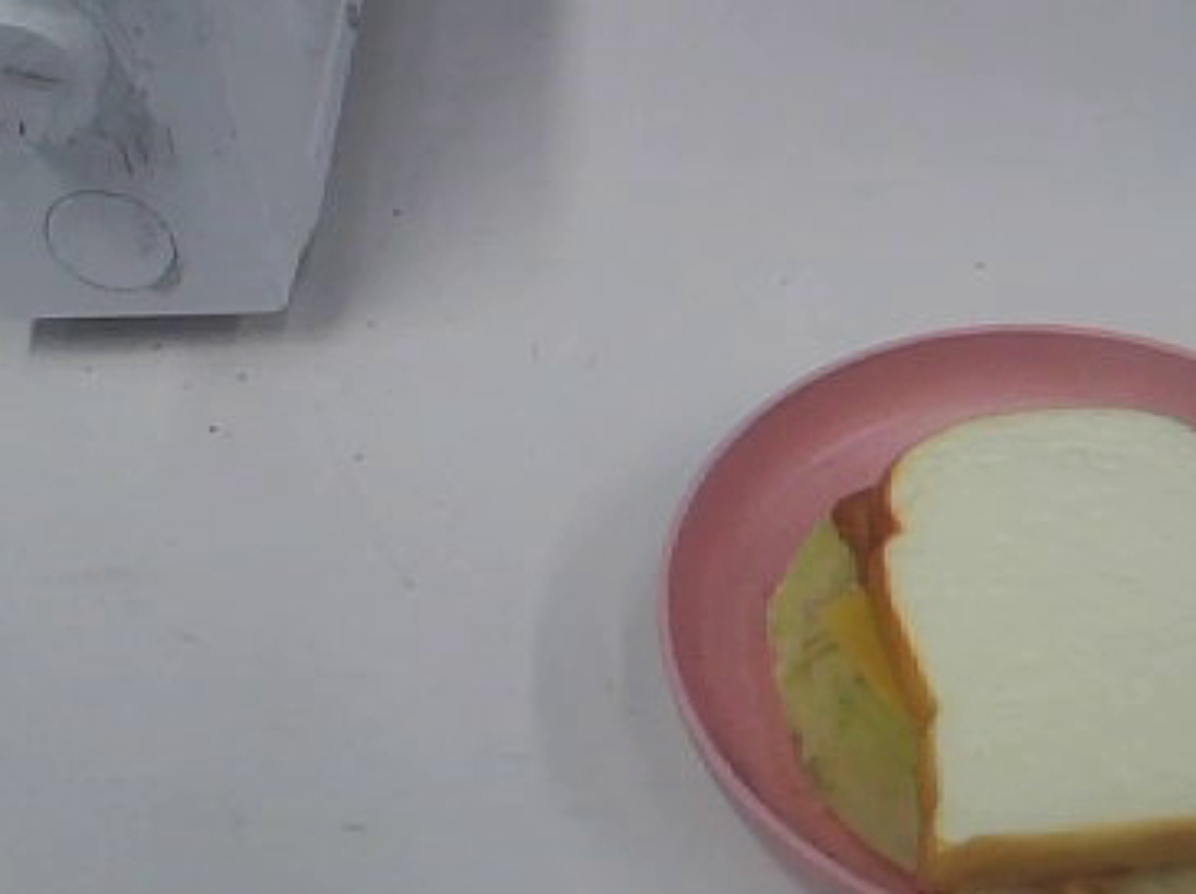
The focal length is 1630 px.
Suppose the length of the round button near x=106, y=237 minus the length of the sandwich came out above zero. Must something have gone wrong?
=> Yes.
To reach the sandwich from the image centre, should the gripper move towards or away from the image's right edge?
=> Towards.
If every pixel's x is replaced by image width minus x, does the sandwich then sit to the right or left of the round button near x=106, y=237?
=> Left.
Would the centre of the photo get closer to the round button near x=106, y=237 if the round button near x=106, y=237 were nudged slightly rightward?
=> Yes.
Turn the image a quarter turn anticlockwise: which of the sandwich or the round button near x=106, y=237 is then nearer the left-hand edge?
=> The round button.
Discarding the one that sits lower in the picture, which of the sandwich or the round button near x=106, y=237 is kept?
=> The round button.
